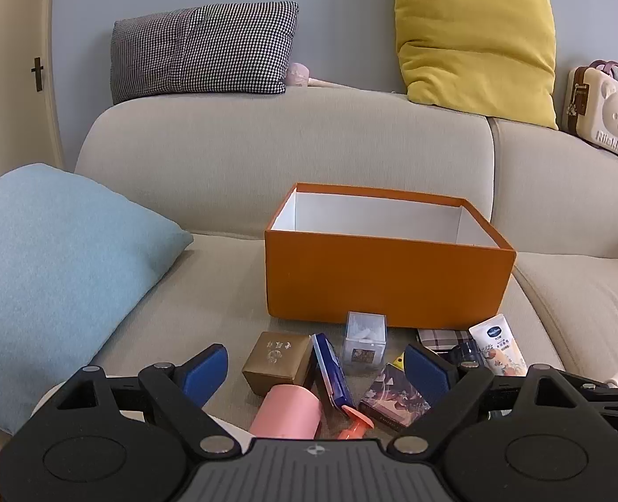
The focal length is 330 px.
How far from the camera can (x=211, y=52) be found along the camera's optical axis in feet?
1.834

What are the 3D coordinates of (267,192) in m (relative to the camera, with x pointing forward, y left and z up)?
(0.609, 0.077, 0.108)

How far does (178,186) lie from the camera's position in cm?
55.9

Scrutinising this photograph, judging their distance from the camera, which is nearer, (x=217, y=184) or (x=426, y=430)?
(x=426, y=430)

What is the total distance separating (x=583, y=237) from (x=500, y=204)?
0.883ft

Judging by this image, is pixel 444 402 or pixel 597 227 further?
pixel 597 227

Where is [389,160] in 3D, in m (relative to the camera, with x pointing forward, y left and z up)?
(0.623, -0.155, 0.178)

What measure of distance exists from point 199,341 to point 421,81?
2.057 feet

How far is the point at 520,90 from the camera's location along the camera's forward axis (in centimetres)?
56.7

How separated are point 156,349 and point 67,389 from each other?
31.4cm

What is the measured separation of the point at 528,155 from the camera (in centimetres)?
57.7

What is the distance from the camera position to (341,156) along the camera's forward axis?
0.623 metres

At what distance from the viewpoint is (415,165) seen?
0.619 metres

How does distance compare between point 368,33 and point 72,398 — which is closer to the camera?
point 72,398

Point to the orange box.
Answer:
(389, 275)

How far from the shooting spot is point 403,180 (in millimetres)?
628

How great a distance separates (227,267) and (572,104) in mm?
871

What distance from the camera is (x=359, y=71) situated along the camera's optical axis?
0.667 meters
